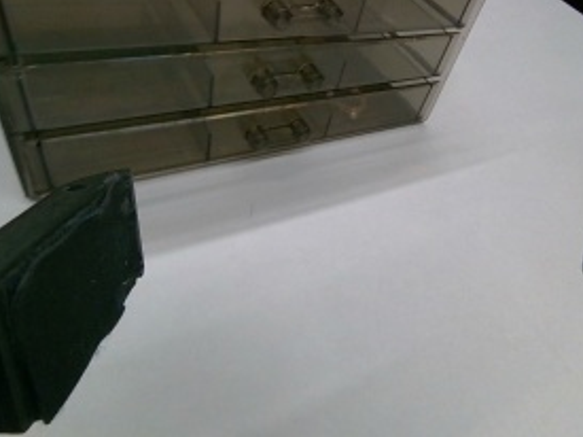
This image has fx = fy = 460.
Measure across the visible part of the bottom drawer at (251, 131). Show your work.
Actual size ≈ 22.3 cm
Edges: (19, 167), (423, 105)
Size in pixels = sqrt((423 - 19)^2 + (167 - 105)^2) = 409 px
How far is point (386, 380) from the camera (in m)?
0.185
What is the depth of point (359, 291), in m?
0.210
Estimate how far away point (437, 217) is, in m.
0.256
